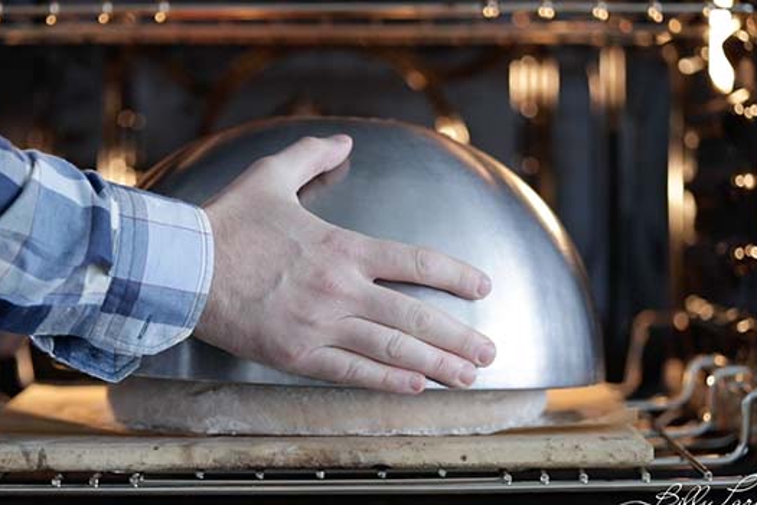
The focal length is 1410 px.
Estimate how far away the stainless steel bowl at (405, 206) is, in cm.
91.4
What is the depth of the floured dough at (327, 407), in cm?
90.6
